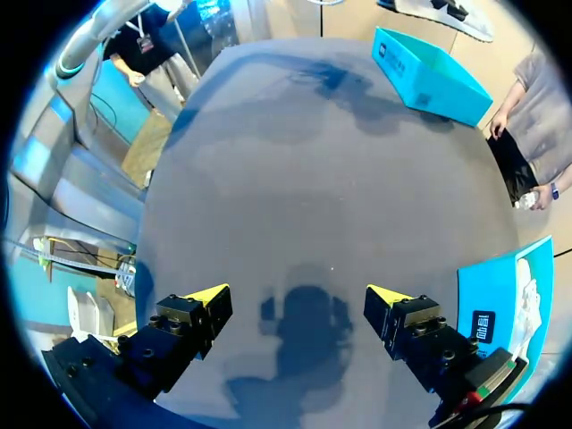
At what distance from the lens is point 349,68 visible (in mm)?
437

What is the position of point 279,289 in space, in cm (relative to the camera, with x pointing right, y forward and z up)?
(-2.8, 26.2, -10.1)

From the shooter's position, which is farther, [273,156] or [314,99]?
[314,99]

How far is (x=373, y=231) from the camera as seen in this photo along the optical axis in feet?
0.92

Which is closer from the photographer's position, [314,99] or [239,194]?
[239,194]

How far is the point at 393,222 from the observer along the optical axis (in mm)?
283

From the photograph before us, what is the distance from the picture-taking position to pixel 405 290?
247mm

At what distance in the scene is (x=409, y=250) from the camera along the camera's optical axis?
0.873 feet

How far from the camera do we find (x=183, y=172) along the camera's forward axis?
339 millimetres

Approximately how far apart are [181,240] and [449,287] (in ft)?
1.60

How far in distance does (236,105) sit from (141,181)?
1.60m

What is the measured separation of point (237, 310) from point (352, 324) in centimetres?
17.5

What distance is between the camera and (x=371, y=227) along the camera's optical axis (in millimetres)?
282

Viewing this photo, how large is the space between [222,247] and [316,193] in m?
0.18

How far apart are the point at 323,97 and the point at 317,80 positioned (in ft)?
0.30

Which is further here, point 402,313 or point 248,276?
point 248,276

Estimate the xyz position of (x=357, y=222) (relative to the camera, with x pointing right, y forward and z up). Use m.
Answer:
(0.094, 0.286, -0.003)

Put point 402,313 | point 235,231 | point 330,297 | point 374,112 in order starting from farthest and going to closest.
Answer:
point 374,112 > point 235,231 > point 330,297 > point 402,313

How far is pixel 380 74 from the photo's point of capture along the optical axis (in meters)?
0.42

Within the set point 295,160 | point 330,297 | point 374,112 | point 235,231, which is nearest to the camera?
point 330,297

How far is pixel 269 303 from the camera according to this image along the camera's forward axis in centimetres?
25.6

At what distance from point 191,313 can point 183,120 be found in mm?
539

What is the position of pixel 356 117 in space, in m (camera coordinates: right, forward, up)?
(0.127, 0.357, 0.226)
